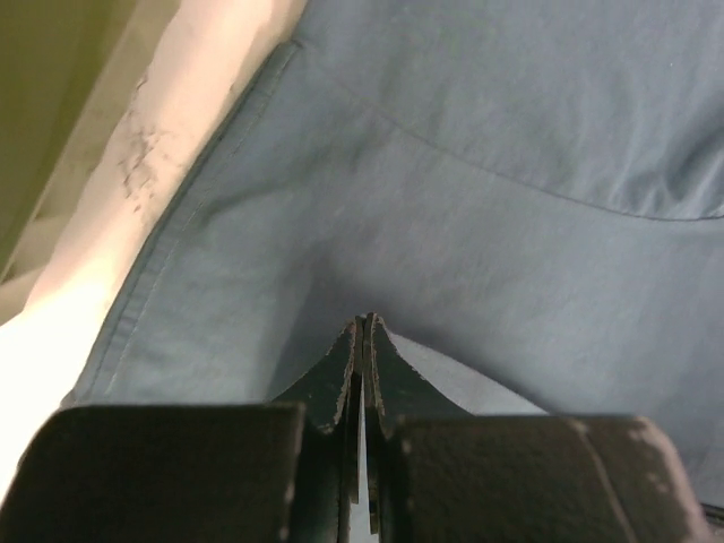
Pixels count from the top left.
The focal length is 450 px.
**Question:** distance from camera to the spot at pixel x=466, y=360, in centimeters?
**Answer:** 20.5 cm

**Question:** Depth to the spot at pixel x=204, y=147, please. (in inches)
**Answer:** 6.3 in

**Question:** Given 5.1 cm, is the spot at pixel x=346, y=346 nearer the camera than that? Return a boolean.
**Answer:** false

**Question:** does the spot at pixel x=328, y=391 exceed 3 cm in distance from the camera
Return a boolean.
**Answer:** true

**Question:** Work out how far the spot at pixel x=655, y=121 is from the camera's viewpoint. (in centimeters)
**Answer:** 20.8 cm

